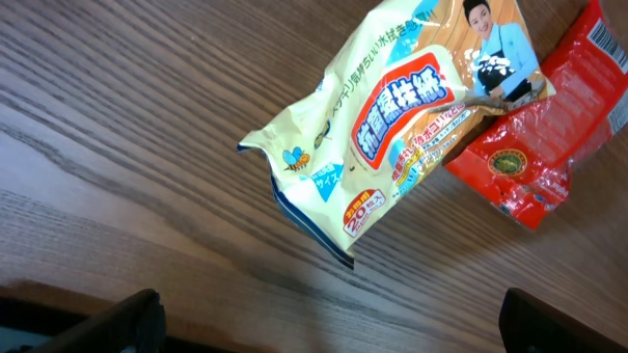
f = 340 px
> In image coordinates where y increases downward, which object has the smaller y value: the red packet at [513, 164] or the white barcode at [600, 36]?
The white barcode
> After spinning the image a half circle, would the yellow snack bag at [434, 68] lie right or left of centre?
Left
